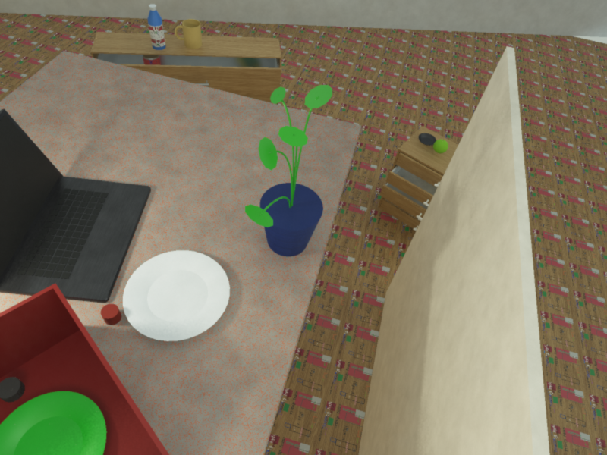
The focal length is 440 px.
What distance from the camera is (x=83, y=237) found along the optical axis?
1.043 metres

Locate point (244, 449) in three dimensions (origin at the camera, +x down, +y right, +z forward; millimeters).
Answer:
(409, -108, 806)

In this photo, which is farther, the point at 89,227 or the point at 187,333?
the point at 89,227

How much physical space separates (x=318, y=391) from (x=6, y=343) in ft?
4.169

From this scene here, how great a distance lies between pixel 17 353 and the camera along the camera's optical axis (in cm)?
82.4

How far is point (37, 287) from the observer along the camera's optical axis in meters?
0.951

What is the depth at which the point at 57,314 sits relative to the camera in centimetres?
83.4

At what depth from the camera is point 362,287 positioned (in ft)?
7.054

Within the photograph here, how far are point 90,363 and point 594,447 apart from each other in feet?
6.403

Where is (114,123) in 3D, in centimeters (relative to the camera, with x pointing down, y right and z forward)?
(-31.7, -57.2, 132.8)

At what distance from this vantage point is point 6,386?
0.807 m

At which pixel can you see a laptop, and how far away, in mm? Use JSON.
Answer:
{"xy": [60, 224], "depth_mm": 1061}

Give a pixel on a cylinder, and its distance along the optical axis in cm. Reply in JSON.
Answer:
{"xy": [111, 314], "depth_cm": 91.2}

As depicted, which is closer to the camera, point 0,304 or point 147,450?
point 147,450

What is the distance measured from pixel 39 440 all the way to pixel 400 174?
192.2 cm

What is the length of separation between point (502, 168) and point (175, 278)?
757 millimetres

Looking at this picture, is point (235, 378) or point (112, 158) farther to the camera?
point (112, 158)

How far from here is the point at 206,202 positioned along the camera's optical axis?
1.168m

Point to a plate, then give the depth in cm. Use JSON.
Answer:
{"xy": [176, 296], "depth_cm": 98.2}

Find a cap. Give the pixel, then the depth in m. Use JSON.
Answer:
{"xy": [11, 389], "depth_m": 0.805}

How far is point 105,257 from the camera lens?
1017mm
